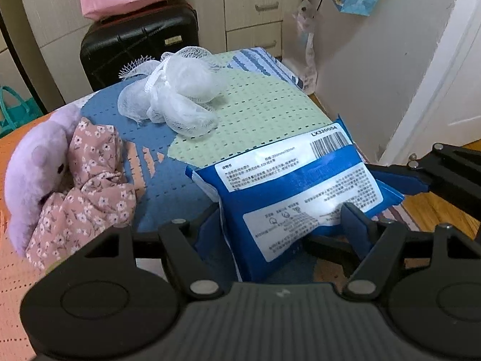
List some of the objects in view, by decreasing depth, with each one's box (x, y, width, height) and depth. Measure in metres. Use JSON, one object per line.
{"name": "wooden cabinet", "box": [227, 22, 55, 35], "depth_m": 1.065}
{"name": "wooden cabinet", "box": [41, 26, 52, 77], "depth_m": 0.639}
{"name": "clear plastic bag", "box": [117, 47, 110, 90], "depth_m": 0.178}

